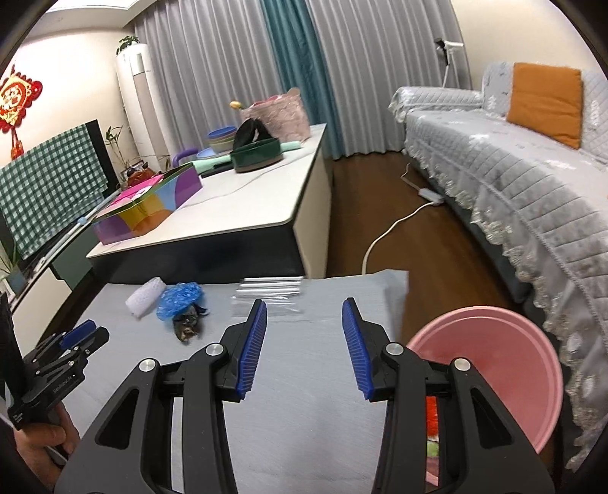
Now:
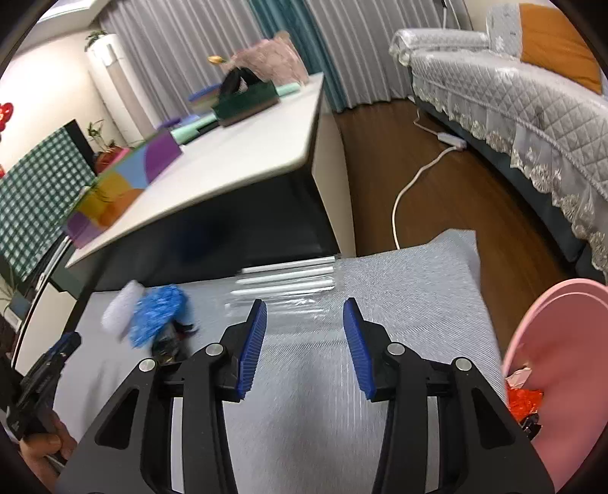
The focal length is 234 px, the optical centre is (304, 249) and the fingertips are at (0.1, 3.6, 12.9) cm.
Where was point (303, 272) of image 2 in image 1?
[285, 283]
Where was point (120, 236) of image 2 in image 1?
[152, 244]
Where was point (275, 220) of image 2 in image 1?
[268, 250]
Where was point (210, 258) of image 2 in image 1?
[218, 269]
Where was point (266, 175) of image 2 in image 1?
[265, 225]
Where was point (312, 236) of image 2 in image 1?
[290, 264]
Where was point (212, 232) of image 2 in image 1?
[223, 253]
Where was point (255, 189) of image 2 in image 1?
[256, 231]
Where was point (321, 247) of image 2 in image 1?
[295, 271]
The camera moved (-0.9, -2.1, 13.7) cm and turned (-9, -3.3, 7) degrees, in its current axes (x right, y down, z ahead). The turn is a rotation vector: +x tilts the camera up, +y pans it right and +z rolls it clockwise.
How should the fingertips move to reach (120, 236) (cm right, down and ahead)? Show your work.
Match in image 1: (152, 244)
Lens distortion: too large to triangulate
Depth ≈ 21.7 cm
Right of the camera ≈ -22.0 cm
Down from the camera ≈ -1.5 cm
From the fingertips = (right, down, depth) - fingertips = (-22.0, -1.5, 21.7) - (0.1, 3.6, 12.9) = (-22.1, -5.1, 8.8) cm
Would closing now pinch that exact spot? no
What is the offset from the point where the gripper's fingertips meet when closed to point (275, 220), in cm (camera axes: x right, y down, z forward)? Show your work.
Match in image 1: (268, 250)
Lens distortion: small
Corrected for the turn = (268, 250) rotated by (9, 3.3, -7) degrees = (280, 217)
Shift in x = 280 - 275 = 5 px, too small to triangulate
Depth ≈ 18.4 cm
Right of the camera = (x - centre x) * depth / focal length = (275 - 304) * 18.4 / 234 = -2.3 cm
Down from the camera = (y - centre y) * depth / focal length = (220 - 249) * 18.4 / 234 = -2.3 cm
From the fingertips = (right, down, depth) - fingertips = (-2.3, -2.3, 18.4) - (0.1, 3.6, 12.9) = (-2.4, -5.9, 5.5) cm
Would closing now pinch that exact spot? no
